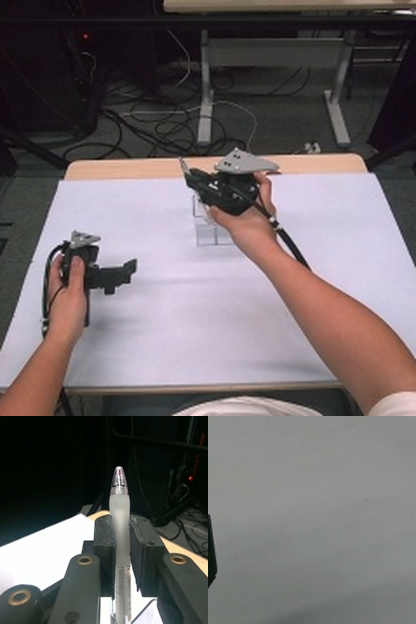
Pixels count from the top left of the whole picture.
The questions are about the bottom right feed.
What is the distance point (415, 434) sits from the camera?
22.5cm

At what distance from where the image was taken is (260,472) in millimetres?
185

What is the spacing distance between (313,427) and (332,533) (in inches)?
4.00

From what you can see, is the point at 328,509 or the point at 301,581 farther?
the point at 328,509

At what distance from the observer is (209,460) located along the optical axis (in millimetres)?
186

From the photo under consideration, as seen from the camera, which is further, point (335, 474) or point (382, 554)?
point (335, 474)

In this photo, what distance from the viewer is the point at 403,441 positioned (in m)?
0.219

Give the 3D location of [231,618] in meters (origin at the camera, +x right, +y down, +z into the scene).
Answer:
(-0.041, 0.051, 0.133)

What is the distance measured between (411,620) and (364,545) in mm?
51

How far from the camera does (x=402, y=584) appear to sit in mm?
150

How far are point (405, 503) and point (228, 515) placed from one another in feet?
0.400

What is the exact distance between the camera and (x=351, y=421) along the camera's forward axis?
0.226 metres

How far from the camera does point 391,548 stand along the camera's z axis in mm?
162

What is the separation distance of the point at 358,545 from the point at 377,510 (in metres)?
0.031

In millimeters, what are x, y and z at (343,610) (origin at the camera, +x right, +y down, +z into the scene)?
(17, 50, 140)

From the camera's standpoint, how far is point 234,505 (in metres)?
0.169

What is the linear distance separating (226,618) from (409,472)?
164mm

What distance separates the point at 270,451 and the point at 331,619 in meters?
0.128

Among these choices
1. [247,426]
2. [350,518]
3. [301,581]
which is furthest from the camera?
[247,426]

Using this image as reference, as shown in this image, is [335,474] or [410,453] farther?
[410,453]

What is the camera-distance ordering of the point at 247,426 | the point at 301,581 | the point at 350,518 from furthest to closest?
the point at 247,426, the point at 350,518, the point at 301,581

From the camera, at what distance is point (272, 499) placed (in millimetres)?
174

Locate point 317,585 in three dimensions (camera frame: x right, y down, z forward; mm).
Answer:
(3, 37, 146)
